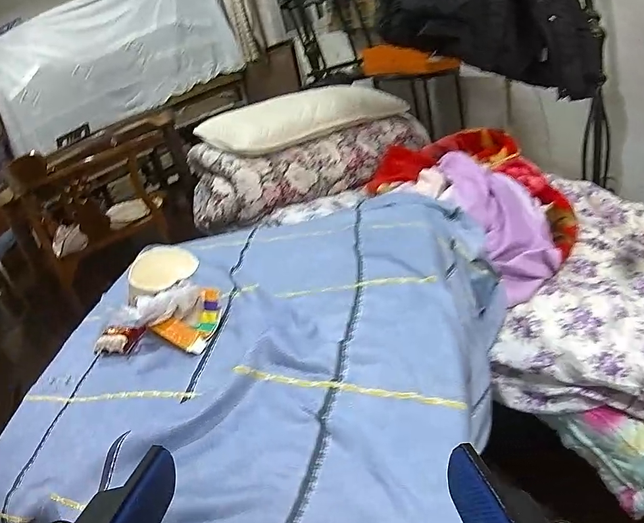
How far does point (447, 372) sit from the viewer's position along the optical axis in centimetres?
29.7

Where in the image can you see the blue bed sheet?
[344,322]

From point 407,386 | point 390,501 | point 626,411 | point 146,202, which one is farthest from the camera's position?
point 146,202

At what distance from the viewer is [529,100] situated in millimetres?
1263

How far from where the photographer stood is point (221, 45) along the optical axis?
3.005 metres

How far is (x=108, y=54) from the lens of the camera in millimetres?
2563

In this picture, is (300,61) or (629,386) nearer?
(629,386)

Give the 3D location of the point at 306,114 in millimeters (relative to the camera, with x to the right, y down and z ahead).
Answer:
(-47, -489, 1281)

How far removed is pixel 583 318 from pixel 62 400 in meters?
0.685

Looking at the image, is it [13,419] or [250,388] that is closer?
[250,388]

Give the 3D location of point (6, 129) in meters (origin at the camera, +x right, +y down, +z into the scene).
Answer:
(-2.328, -1.151, 2.272)

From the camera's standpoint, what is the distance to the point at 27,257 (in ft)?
5.022

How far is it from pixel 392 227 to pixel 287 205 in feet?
2.325

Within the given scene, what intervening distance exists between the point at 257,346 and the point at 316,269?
168 mm

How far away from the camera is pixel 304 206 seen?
3.745 ft

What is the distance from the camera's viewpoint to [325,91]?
1.404 meters

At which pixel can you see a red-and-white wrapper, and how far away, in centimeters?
[118, 341], 40.7 centimeters

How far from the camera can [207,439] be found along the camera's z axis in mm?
281

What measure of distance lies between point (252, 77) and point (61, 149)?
6.308 feet

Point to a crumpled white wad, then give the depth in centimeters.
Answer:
(163, 304), 39.6 centimeters

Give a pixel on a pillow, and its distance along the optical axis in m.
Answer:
[305,112], 1.284 m

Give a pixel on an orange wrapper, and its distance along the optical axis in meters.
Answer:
(185, 333), 0.394 meters
